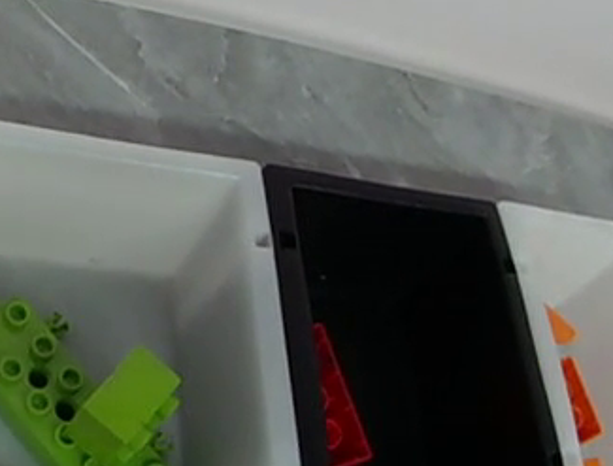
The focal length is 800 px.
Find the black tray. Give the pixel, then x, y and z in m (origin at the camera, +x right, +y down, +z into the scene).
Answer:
(421,299), at (0.057, 0.032, 0.385)

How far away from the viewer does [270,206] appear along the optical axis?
0.297 meters

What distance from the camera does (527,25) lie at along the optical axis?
0.542 m

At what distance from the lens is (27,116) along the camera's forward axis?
1.190 feet

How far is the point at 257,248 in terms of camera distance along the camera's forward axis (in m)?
0.286

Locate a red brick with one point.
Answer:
[340, 402]

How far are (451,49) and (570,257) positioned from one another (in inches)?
8.04

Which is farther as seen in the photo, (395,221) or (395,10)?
(395,10)

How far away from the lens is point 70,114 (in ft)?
1.233

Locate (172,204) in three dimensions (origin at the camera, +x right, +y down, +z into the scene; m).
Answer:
(-0.052, -0.011, 0.304)

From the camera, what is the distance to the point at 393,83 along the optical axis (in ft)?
1.653

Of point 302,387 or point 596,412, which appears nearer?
point 302,387

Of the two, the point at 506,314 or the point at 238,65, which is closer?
the point at 506,314

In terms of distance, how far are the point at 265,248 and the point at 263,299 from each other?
2.1 centimetres

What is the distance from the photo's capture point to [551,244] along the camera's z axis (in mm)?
390

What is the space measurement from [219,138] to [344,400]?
15.6cm

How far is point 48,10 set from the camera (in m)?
0.403

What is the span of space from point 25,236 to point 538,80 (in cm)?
42.7

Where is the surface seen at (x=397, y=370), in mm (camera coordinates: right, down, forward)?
(45, 67, 382)
